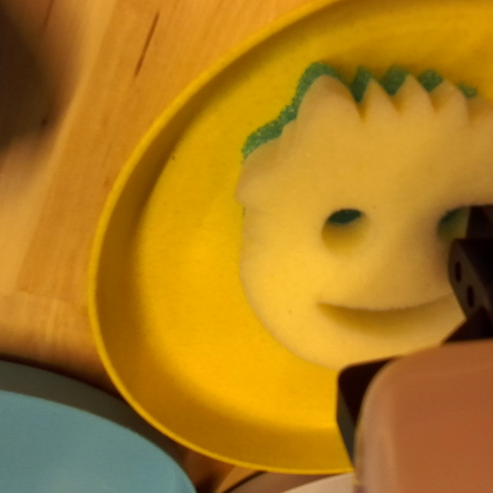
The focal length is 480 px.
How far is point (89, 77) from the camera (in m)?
0.146
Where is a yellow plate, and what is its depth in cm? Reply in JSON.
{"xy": [155, 301], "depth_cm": 19.7}
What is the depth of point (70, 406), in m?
0.193
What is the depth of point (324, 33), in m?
0.149
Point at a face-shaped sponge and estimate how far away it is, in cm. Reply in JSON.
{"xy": [382, 264], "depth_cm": 15.5}
